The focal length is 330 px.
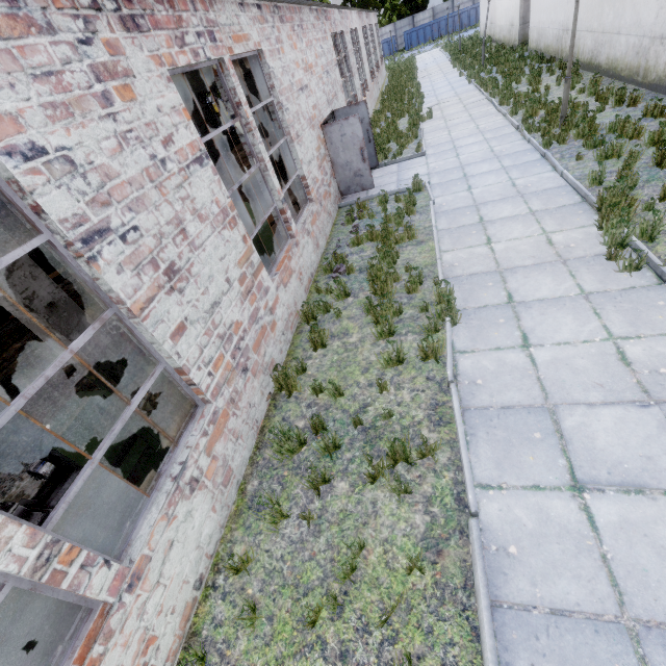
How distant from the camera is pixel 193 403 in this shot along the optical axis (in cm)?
421

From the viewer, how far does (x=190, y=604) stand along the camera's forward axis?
3.48m

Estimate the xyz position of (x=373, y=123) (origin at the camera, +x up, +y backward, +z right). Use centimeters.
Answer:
(1132, -1798, 216)

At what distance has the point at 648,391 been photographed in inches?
149

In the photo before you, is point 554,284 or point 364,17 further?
point 364,17

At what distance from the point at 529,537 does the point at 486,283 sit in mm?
4106

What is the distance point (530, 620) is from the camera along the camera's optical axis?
108 inches

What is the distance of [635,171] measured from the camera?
726 centimetres

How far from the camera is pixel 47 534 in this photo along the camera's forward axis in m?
2.36

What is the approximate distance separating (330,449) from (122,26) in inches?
207

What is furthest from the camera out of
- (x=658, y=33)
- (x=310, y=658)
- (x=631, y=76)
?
(x=631, y=76)

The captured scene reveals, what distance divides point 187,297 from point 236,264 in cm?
123

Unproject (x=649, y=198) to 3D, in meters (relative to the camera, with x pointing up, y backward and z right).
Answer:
(2.59, -6.41, 6.10)

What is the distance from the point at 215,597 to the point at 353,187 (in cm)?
1090

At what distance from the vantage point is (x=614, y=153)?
7879mm

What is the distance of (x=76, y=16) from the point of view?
9.82ft

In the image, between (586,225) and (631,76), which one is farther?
(631,76)

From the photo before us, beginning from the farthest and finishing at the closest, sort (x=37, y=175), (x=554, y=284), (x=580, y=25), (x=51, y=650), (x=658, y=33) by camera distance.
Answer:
(x=580, y=25), (x=658, y=33), (x=554, y=284), (x=51, y=650), (x=37, y=175)

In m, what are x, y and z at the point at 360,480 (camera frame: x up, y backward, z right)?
(-1.78, -4.03, 0.33)

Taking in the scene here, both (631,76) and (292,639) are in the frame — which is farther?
(631,76)

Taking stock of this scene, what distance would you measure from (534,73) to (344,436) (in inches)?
814

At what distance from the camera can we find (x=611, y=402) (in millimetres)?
3830

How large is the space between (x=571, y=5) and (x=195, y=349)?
21.8m
